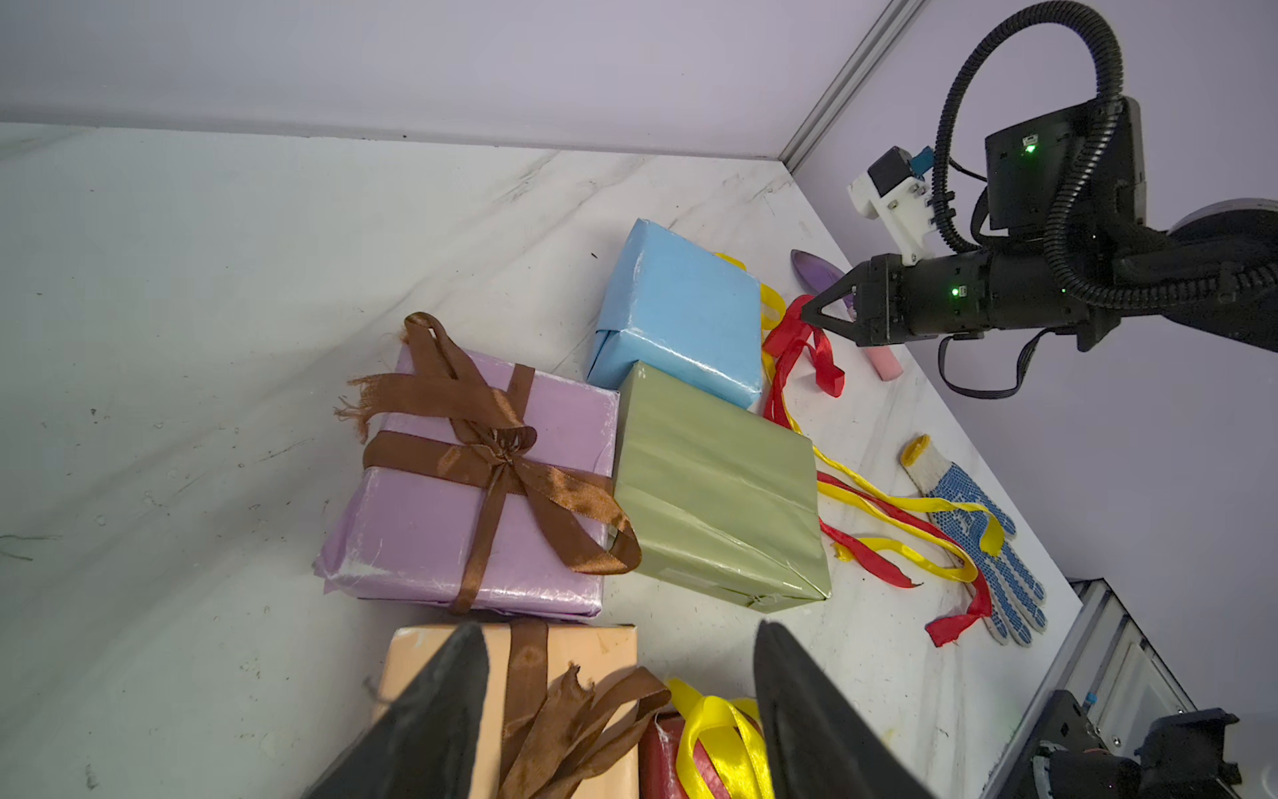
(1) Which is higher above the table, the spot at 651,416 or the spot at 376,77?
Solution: the spot at 651,416
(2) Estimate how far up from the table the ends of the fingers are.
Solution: about 9.0 inches
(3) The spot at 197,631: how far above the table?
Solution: about 0.0 inches
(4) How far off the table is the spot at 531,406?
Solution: about 3.0 inches
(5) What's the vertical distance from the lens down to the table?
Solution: about 12.9 inches
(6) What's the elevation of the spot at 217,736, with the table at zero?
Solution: about 0.0 inches
